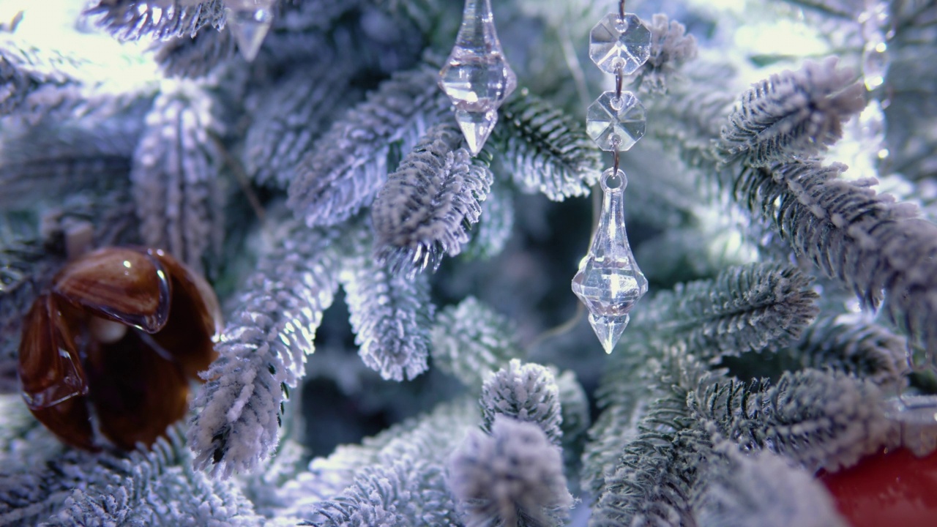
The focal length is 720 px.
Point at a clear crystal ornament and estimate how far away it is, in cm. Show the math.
Position in the image: (610, 268)
Edge pixels: (606, 353), (612, 169)
Size in the image = √((612 − 606)² + (353 − 169)²) = 184 px
True size ≈ 4.3 cm
Distance = focal length × true size / size in the image = 720 × 4.3 / 184 = 16.8 cm
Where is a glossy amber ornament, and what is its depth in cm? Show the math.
Position in the image: (116, 347)
Edge pixels: (47, 426), (187, 268)
Size in the image = √((187 − 47)² + (426 − 268)²) = 211 px
True size ≈ 5.4 cm
Distance = focal length × true size / size in the image = 720 × 5.4 / 211 = 18.4 cm
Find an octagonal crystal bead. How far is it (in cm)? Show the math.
Position in the image: (619, 43)
Edge pixels: (588, 54), (649, 32)
Size in the image = √((649 − 588)² + (54 − 32)²) = 65 px
True size ≈ 1.5 cm
Distance = focal length × true size / size in the image = 720 × 1.5 / 65 = 16.6 cm
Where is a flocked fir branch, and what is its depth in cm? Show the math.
Position in the image: (265, 350)
Edge pixels: (213, 468), (318, 232)
Size in the image = √((318 − 213)² + (468 − 232)²) = 258 px
True size ≈ 5.9 cm
Distance = focal length × true size / size in the image = 720 × 5.9 / 258 = 16.5 cm
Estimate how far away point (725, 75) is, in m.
0.209
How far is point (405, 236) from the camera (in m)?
0.141
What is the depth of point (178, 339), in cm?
19.3
